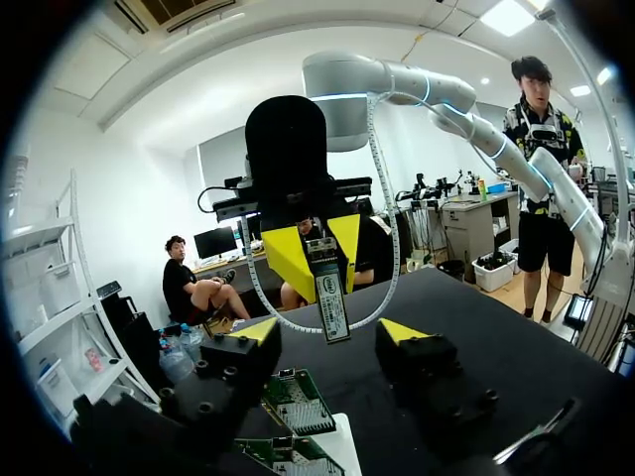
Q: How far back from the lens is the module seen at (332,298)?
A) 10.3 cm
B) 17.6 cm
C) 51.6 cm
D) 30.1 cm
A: A
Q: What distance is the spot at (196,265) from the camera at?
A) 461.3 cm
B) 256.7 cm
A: B
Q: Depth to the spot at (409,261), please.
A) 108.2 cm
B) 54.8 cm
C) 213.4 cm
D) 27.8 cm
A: C
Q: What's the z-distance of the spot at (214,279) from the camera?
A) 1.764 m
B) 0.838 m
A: A
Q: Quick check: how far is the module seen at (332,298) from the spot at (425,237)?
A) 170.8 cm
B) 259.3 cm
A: B
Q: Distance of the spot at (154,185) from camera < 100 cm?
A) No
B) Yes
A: A
